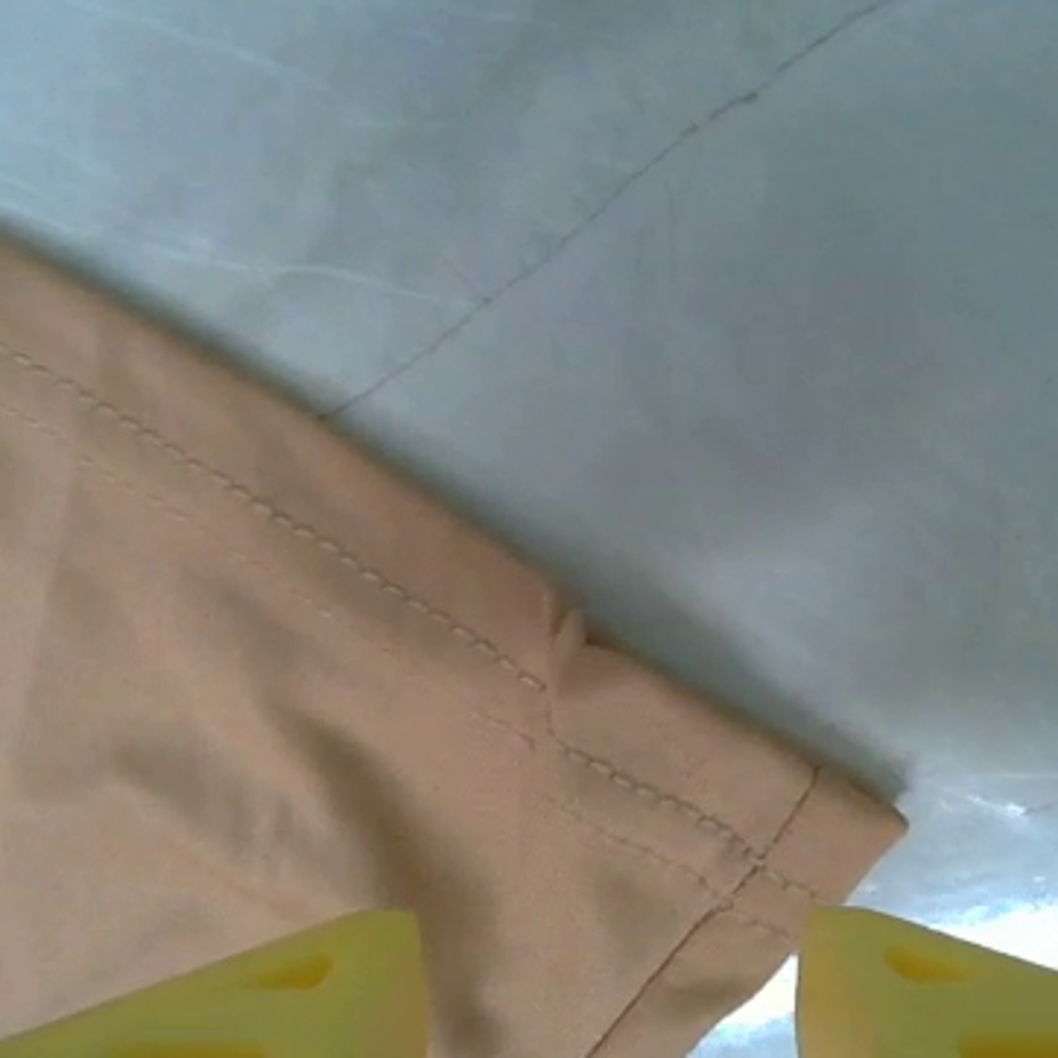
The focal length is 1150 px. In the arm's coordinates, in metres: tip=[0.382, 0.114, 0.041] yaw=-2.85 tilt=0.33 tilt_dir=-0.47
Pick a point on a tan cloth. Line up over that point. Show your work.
Tan cloth: at (86, 679)
Spot straight below the gripper: (672, 807)
Offset right in the image ≈ -0.070 m
Offset up in the image ≈ 0.008 m
Image right, in the arm's axes = (cos(yaw), sin(yaw)) = (cos(-2.85), sin(-2.85)) = (-0.958, -0.287)
Image up, in the arm's axes = (-sin(yaw), cos(yaw)) = (0.287, -0.958)
Move = offset right × image right + offset up × image up = -0.070 × (-0.958, -0.287) + 0.008 × (0.287, -0.958) = (0.069, 0.012) m
New position = tip + move = (0.382, 0.114) + (0.069, 0.012) = (0.451, 0.126) m
Length of the move = √(0.069² + 0.012²) = 0.070 m
Lined up before moving (within 0.02 m)? 0.070 ≥ 0.02, so no
